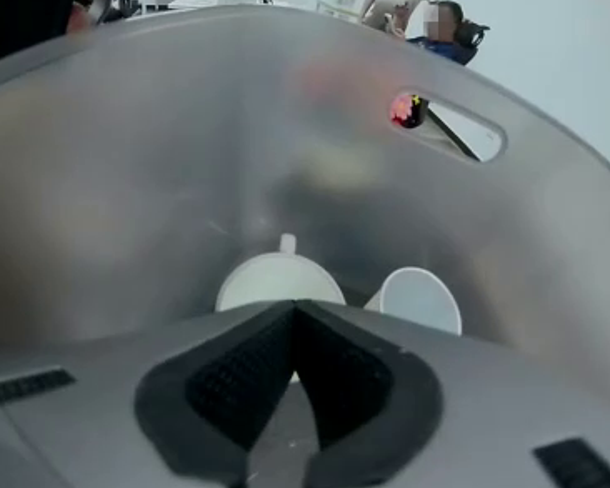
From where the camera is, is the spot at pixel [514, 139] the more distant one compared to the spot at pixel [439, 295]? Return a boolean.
false
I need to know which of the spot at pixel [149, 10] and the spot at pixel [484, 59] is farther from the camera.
the spot at pixel [149, 10]
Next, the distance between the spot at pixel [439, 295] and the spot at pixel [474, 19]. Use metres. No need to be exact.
approximately 3.1m
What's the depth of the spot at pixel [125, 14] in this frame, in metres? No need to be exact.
approximately 1.6m
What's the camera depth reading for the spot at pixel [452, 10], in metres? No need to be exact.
approximately 0.9m
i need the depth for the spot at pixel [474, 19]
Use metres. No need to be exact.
approximately 1.6m
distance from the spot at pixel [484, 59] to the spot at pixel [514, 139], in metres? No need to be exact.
approximately 2.8m
